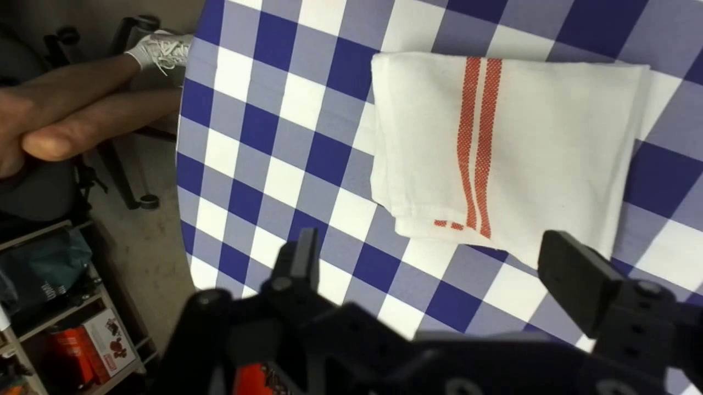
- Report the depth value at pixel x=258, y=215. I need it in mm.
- Roughly 458 millimeters.
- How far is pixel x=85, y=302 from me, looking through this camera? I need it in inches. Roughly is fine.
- Somewhere near 70 inches.
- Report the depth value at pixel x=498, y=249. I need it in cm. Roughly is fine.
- Depth: 35 centimeters.
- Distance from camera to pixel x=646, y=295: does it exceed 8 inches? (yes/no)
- no
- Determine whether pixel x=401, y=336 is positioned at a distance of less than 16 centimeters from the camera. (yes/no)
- yes
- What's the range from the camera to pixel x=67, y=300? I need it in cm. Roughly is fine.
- Pixel x=67, y=300 sits about 176 centimeters away.
